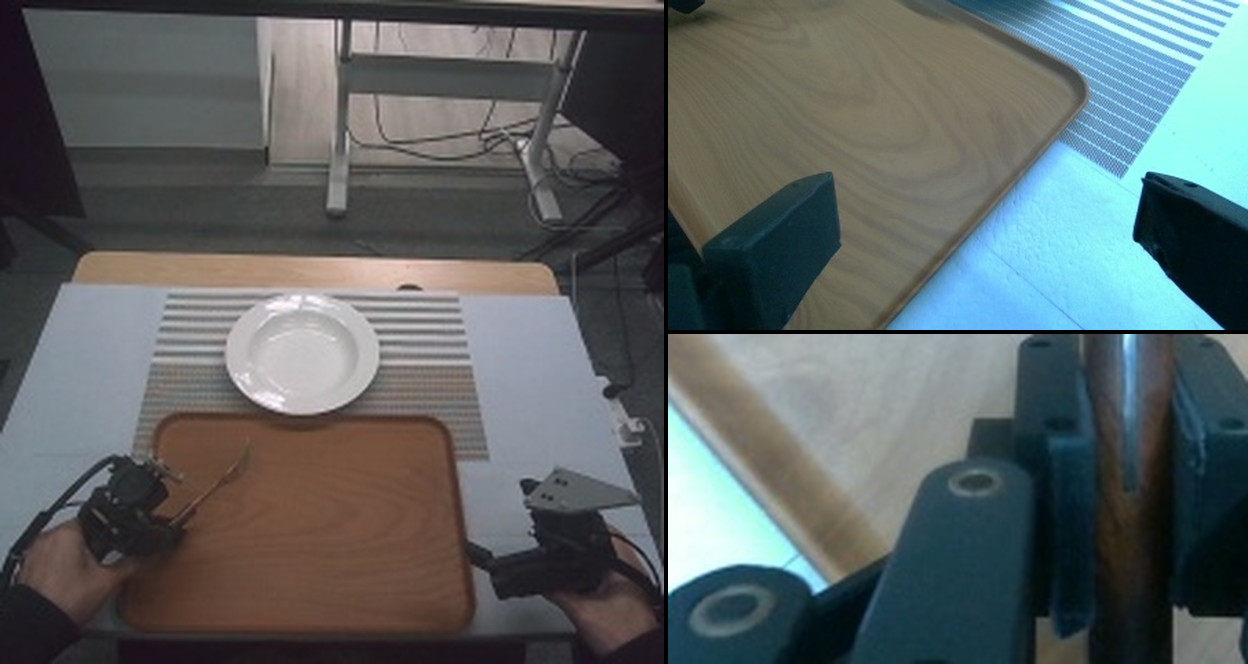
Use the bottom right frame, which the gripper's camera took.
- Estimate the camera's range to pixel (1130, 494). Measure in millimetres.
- 88 millimetres.
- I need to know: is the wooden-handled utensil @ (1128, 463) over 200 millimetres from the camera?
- Nope
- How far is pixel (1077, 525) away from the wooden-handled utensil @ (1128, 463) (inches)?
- About 0.5 inches.
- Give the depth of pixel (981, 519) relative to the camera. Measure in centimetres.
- Roughly 7.3 centimetres.
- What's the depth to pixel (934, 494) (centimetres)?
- Depth: 7.8 centimetres.
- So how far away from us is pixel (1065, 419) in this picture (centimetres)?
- I'd say 8.5 centimetres.
